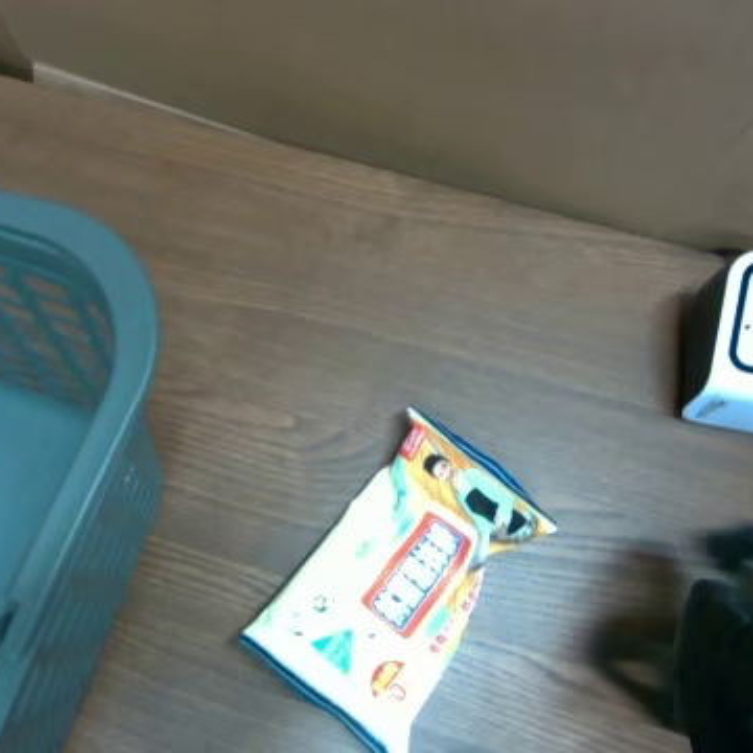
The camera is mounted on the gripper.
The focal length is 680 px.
distance, fingertips to the shiny crinkled snack bag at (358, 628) ... 40 centimetres
